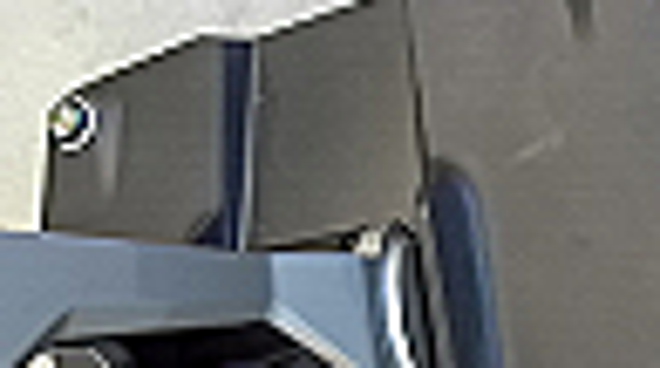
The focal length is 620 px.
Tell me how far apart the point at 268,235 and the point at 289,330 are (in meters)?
0.250

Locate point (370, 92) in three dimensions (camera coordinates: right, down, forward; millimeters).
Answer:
(37, -81, 549)

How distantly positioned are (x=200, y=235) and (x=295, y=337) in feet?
0.838

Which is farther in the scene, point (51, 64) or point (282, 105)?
point (51, 64)

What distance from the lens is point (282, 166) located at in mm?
576

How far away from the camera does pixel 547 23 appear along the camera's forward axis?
0.444m

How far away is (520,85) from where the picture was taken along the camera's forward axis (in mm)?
441

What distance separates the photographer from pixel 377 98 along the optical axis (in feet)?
1.778

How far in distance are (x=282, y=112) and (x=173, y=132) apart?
10.5 cm

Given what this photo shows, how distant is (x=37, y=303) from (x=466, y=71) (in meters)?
0.355

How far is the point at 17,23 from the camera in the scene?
45.25 inches

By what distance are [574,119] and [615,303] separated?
0.428ft

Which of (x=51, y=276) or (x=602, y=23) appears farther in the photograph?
(x=602, y=23)

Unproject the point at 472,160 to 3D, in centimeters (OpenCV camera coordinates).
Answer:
(10.4, -1.7, 44.1)

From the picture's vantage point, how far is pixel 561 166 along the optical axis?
41.1 centimetres

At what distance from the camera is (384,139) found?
52.0 cm

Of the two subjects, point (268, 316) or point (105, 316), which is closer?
point (105, 316)

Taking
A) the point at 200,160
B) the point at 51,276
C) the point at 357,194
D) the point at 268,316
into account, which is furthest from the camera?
the point at 200,160

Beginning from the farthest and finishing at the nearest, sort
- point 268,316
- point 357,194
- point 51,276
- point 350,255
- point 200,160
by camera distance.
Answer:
point 200,160, point 357,194, point 350,255, point 268,316, point 51,276

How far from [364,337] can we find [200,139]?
12.08 inches

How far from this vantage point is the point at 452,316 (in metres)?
0.397

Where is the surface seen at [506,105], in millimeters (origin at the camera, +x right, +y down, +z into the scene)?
(130, -58, 442)

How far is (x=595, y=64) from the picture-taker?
1.376 feet
